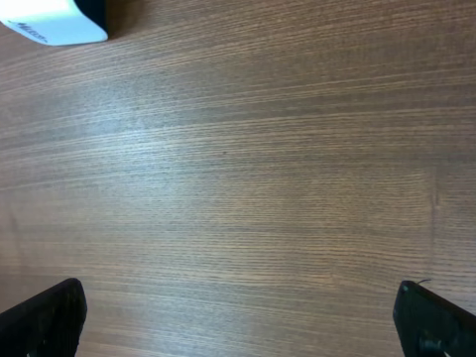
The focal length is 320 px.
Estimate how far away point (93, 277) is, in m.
0.35
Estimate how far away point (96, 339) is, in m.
0.36
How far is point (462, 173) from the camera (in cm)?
23.8
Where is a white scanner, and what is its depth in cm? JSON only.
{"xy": [59, 23], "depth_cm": 28.3}
